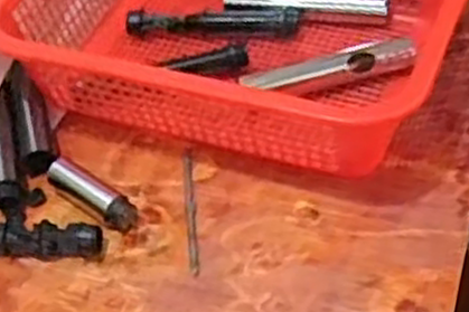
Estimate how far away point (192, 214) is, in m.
0.613
